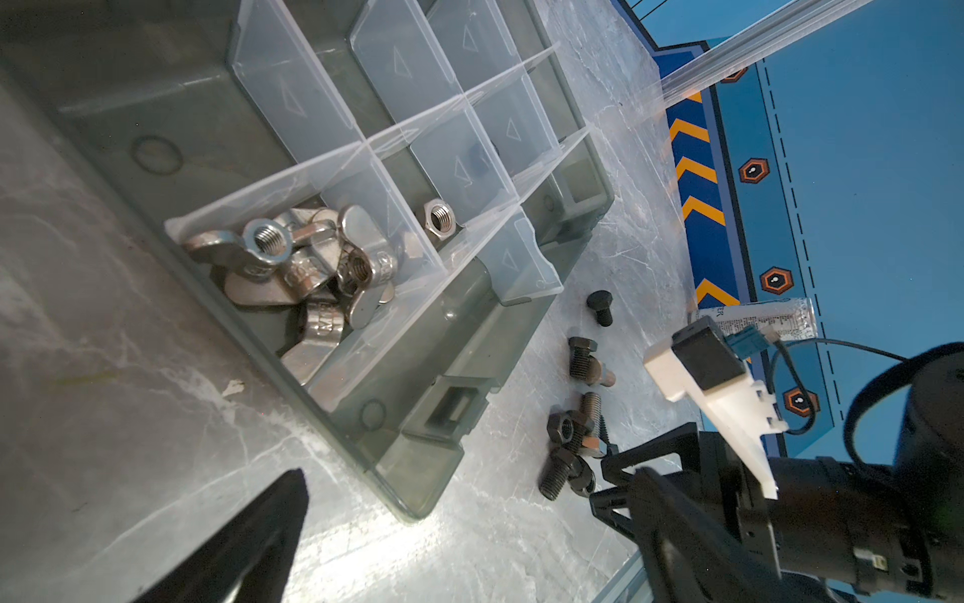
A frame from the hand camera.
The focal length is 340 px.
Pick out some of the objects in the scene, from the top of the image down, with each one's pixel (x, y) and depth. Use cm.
1. clear plastic organizer box: [457, 125], 19.0 cm
2. silver hex nut: [437, 218], 21.8 cm
3. black bolt: [600, 301], 34.1 cm
4. black bolt: [581, 348], 30.8 cm
5. black hex nut: [560, 426], 27.2 cm
6. black bolt: [556, 475], 26.0 cm

